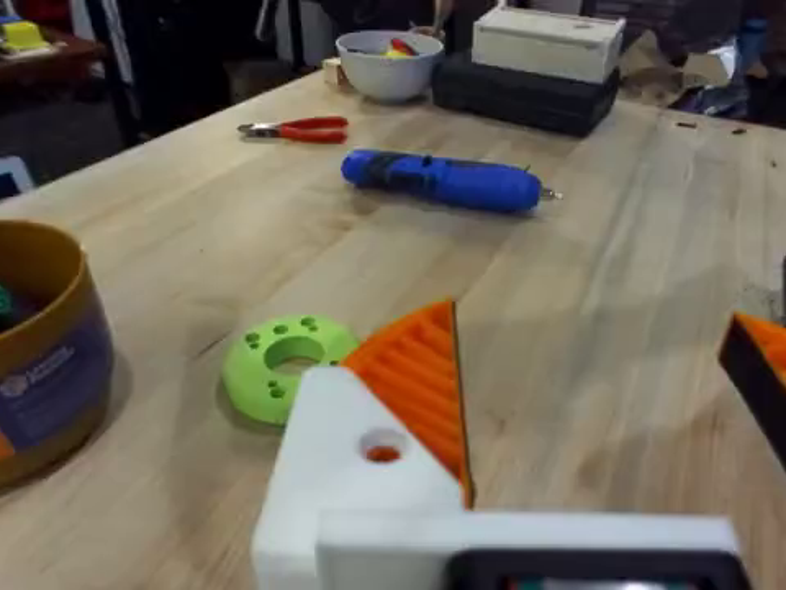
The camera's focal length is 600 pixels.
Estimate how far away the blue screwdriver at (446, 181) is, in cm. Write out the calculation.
Actual size ≈ 22.9 cm
Edges: (342, 168), (558, 195)
Size in pixels = sqrt((558 - 342)^2 + (195 - 168)^2) = 218 px
Distance = focal length * actual size / size in pixels = 600 * 22.9 / 218 = 63.0 cm
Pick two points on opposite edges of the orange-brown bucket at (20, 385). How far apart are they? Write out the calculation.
Actual size ≈ 14.8 cm
Edges: (23, 222), (23, 476)
Size in pixels = 476 - 222 = 254 px
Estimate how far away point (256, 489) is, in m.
0.33
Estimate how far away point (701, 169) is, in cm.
72.7
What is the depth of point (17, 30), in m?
1.36
